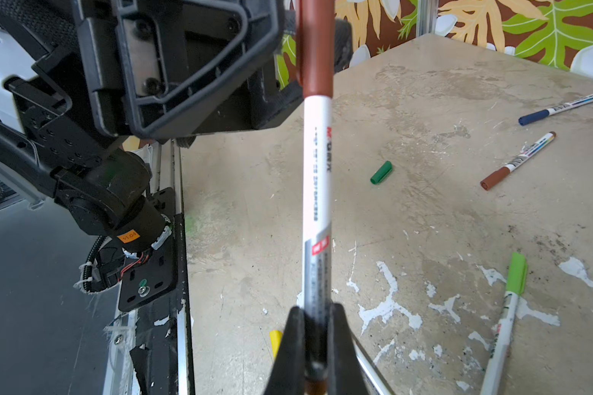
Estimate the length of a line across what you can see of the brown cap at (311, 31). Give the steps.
Real size ≈ 1.3 cm
Opposite edges: (296, 31), (334, 31)
Size in the image = 334 − 296 = 38 px
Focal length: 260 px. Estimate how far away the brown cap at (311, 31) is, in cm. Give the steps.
Depth = focal length × real size / size in the image = 260 × 1.3 / 38 = 8.9 cm
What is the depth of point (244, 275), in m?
0.324
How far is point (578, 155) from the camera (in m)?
0.334
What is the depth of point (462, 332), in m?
0.235
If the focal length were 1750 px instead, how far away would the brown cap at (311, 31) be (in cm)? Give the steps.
Depth = focal length × real size / size in the image = 1750 × 1.3 / 38 = 59.9 cm
